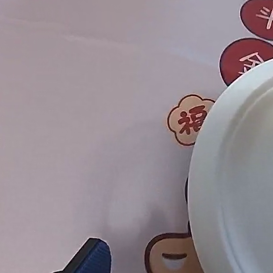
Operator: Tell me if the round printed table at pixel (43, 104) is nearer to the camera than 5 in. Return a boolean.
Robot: False
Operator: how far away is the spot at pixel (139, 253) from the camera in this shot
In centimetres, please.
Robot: 16.3
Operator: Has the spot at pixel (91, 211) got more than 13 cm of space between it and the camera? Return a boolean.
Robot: True
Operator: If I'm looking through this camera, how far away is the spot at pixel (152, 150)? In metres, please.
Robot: 0.189
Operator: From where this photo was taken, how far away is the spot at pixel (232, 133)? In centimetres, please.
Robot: 17.3
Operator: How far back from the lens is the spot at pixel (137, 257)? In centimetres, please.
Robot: 16.2
